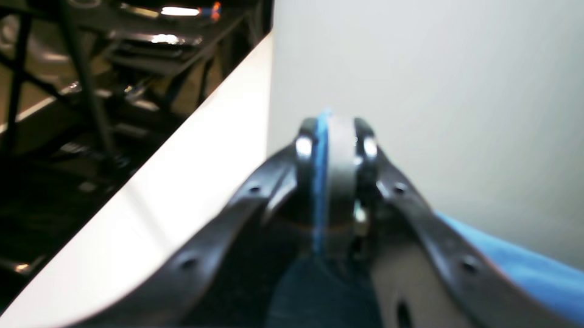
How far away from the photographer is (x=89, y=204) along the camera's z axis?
2.843ft

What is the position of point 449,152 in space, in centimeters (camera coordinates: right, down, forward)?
(22.1, -1.6, 44.3)

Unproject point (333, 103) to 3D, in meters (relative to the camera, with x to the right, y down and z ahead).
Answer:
(0.057, -0.082, 0.444)

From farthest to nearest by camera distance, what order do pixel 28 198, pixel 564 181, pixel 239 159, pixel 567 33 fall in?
pixel 28 198 → pixel 239 159 → pixel 564 181 → pixel 567 33

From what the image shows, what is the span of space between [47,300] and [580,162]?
69.9 centimetres

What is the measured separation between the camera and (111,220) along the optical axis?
0.539 m

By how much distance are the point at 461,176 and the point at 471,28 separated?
215mm

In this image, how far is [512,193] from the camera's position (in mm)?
455

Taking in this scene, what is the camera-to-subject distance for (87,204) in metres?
0.866

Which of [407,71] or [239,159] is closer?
[407,71]

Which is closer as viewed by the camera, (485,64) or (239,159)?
(485,64)

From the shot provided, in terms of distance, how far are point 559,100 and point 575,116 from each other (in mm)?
31

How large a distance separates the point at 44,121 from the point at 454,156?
1441mm

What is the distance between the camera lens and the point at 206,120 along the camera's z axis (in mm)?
754

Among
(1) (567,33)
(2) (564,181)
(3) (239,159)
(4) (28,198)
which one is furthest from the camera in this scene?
(4) (28,198)

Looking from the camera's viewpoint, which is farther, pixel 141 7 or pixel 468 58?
pixel 141 7

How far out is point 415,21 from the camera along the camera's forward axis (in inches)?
13.76

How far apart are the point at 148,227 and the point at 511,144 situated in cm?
53.8

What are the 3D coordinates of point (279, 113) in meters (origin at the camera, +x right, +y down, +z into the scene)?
(-0.017, -0.073, 0.482)

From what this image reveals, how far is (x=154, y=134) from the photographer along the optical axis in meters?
1.333

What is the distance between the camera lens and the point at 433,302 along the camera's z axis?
61 mm

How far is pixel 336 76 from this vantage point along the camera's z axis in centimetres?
41.9

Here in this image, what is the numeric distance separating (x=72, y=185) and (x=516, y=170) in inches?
39.17
